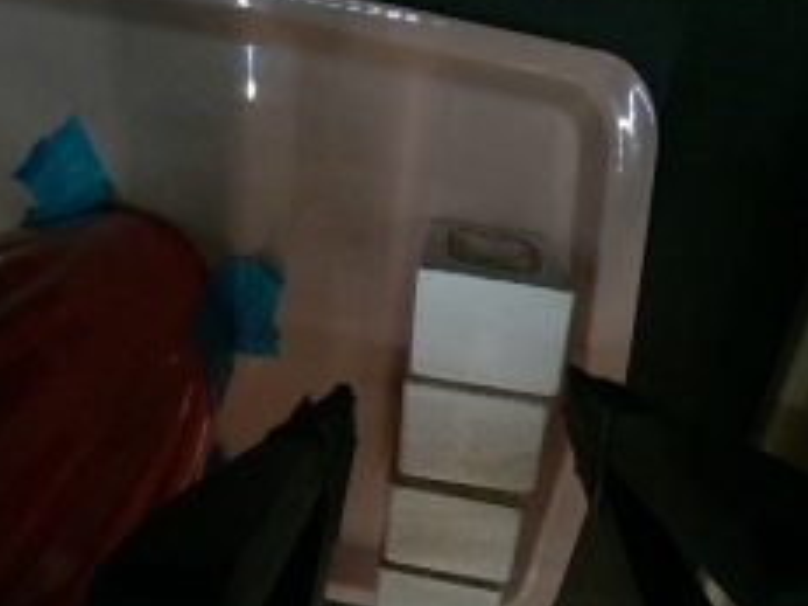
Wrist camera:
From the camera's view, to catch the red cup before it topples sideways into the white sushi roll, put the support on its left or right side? right
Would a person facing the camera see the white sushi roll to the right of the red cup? no
